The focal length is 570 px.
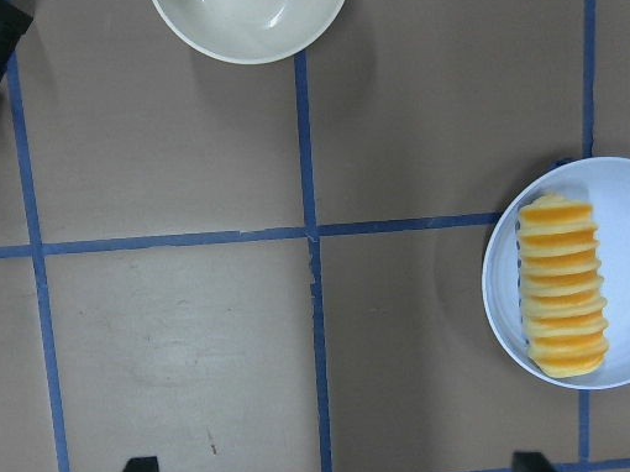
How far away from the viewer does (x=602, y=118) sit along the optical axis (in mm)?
506

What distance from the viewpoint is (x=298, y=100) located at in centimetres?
48.7

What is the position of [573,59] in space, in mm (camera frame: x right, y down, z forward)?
(217, -148, 499)

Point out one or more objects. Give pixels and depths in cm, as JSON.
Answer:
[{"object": "bread", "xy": [561, 284], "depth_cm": 47.2}]

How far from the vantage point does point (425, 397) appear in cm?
52.2

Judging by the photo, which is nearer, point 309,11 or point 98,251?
point 309,11

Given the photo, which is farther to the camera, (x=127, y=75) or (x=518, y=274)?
(x=518, y=274)

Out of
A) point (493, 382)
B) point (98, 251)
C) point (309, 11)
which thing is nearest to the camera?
point (309, 11)

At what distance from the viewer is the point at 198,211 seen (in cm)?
49.1

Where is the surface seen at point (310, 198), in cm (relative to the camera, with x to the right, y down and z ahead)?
(-0.4, -3.2, 49.6)

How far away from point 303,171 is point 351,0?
14.4cm

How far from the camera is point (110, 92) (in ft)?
1.560

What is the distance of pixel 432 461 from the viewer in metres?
0.528

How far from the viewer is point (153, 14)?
1.548 feet

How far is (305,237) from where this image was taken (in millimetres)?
499

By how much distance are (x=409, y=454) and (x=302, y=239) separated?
22.4cm

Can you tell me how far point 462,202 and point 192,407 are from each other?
0.989ft

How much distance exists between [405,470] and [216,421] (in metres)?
0.181
